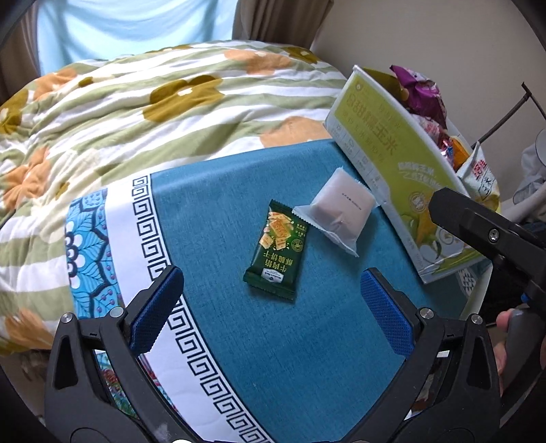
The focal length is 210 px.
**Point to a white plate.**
white plate not found

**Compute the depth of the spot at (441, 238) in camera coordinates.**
20 centimetres

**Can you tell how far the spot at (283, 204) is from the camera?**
24 centimetres

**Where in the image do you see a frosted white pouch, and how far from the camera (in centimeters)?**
(336, 210), 22 centimetres

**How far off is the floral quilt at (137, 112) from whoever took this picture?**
49 centimetres

